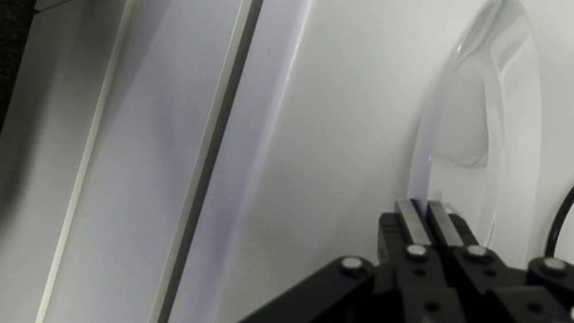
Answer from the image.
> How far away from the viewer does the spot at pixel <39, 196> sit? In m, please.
about 0.485 m
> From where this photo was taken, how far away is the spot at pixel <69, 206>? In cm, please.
about 39.4 cm
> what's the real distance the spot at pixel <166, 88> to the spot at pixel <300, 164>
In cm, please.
about 13.0 cm
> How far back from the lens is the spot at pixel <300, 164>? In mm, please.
about 191 mm
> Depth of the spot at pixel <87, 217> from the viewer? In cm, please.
about 35.9 cm
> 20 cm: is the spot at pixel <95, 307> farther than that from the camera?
yes
